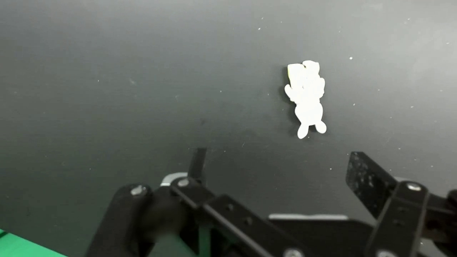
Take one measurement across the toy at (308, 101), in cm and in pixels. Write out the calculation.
Real span ≈ 9.5 cm
Edge pixels: (298, 63), (316, 129)
Span in the image = sqrt((316 - 298)^2 + (129 - 63)^2) = 68 px
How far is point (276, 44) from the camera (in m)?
0.341
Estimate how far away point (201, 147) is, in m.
0.391
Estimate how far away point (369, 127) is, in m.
0.351
